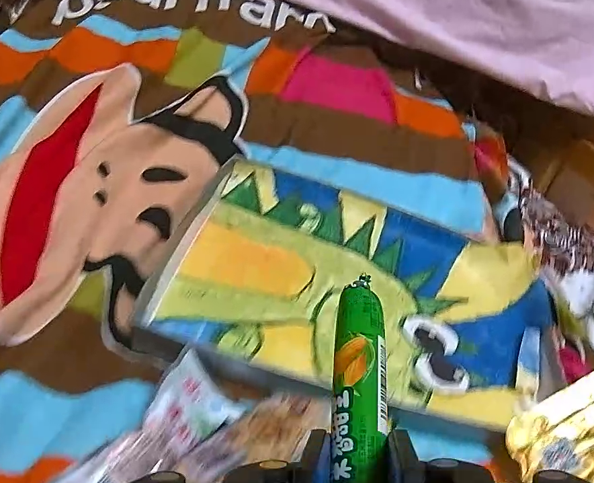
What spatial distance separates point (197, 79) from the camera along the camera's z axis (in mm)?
540

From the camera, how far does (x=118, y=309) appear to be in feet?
1.19

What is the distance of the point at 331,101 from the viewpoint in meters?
0.59

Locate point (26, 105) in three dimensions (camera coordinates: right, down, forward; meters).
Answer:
(-0.269, -0.143, 0.431)

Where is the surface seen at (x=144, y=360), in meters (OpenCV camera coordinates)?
(-0.111, 0.082, 0.340)

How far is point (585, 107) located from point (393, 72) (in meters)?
0.30

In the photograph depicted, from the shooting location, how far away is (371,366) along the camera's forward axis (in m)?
0.15

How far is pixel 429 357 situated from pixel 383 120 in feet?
1.05

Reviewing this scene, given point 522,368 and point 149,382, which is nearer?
point 149,382

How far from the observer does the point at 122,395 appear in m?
0.31

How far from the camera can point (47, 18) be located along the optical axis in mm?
530

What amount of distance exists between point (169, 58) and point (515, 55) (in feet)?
1.57

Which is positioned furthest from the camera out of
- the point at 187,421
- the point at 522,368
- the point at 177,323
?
the point at 522,368

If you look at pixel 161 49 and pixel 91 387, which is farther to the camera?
pixel 161 49

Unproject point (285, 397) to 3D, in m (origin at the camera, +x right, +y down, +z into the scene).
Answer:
(-0.008, 0.100, 0.310)

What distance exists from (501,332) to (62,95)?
505 millimetres

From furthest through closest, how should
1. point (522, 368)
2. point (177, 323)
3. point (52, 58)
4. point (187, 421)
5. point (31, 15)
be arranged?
1. point (31, 15)
2. point (52, 58)
3. point (522, 368)
4. point (177, 323)
5. point (187, 421)

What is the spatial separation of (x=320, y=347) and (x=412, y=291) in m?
0.13

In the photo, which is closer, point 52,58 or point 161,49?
point 52,58

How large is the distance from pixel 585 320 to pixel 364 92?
15.08 inches

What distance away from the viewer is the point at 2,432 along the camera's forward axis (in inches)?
9.23

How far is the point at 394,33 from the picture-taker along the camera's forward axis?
2.164 feet

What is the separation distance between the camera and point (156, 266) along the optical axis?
0.38 metres
